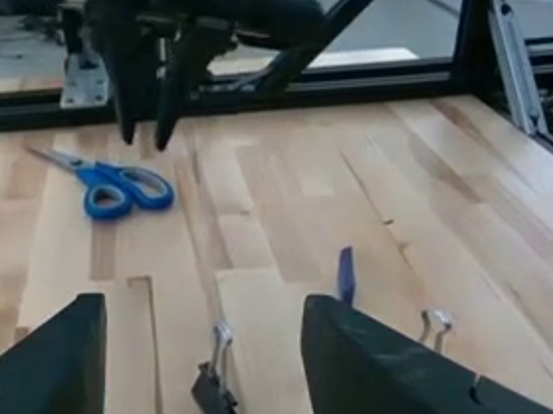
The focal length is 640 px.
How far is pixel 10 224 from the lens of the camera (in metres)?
0.490

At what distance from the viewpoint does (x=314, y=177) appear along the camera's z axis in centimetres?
57.5

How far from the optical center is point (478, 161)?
608 mm

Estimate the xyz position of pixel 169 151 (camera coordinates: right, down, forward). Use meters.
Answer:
(-0.105, -0.054, 0.616)

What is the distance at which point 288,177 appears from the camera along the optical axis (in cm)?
57.4

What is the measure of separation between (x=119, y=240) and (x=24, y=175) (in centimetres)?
15.6

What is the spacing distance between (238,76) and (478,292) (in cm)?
37.5

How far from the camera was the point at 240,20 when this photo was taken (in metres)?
0.373

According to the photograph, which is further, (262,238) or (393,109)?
(393,109)

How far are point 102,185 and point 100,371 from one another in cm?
45.9

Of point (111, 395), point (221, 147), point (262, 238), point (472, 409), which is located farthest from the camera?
point (221, 147)

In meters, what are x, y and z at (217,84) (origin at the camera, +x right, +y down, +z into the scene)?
(-0.067, -0.134, 0.701)

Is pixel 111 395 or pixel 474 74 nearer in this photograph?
pixel 111 395

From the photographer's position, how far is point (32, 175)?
0.567 m

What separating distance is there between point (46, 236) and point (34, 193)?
0.077 m

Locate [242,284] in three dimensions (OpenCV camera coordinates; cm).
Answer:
(-2.4, 5.2, 43.7)

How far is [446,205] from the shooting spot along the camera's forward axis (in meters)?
0.539

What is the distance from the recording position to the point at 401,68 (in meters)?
0.753

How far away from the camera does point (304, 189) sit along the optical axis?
1.827ft

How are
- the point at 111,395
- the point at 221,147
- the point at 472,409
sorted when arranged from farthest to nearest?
the point at 221,147 > the point at 111,395 > the point at 472,409

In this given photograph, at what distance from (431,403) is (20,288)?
40.1cm

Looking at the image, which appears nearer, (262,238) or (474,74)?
(262,238)

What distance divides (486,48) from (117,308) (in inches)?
19.39
